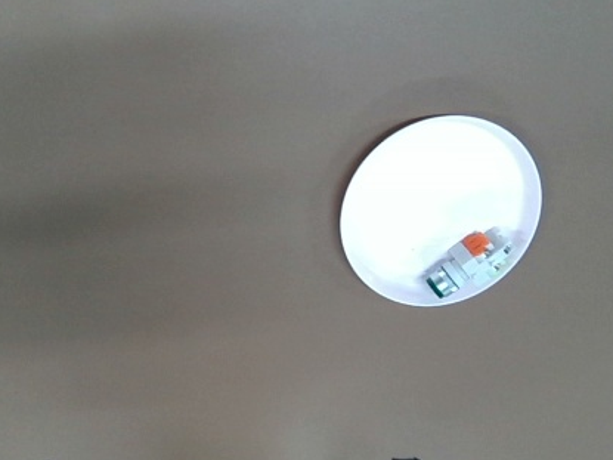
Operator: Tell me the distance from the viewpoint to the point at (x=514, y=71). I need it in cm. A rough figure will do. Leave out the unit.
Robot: 51
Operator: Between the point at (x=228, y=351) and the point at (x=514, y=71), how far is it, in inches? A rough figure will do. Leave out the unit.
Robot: 15
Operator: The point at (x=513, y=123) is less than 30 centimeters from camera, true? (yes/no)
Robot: no
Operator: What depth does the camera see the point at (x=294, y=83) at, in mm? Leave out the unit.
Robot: 494
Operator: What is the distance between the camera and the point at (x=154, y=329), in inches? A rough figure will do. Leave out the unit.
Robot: 22
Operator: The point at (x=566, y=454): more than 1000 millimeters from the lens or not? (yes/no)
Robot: no
